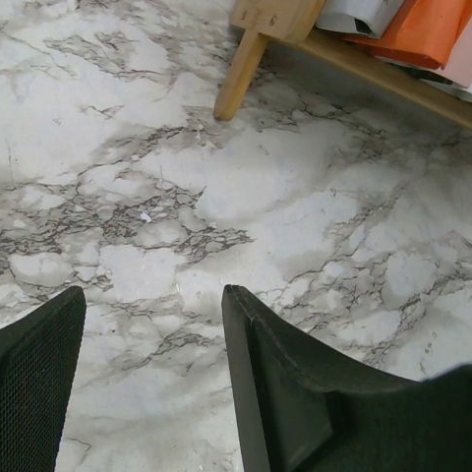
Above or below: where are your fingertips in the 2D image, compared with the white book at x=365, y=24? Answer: The fingertips appear below the white book at x=365, y=24 in the 2D image.
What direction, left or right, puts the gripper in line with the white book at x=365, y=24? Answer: Right!
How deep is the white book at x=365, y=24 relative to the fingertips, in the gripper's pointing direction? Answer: Roughly 172 millimetres ahead of the tips.
